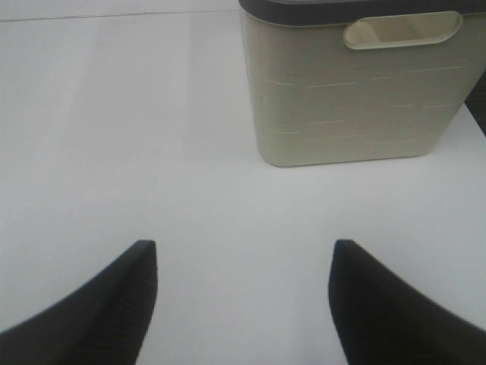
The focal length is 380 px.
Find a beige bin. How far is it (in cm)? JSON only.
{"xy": [357, 99], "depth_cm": 35.3}
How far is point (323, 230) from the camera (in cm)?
39.6
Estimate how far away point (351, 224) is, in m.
0.40
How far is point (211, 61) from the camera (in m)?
0.58
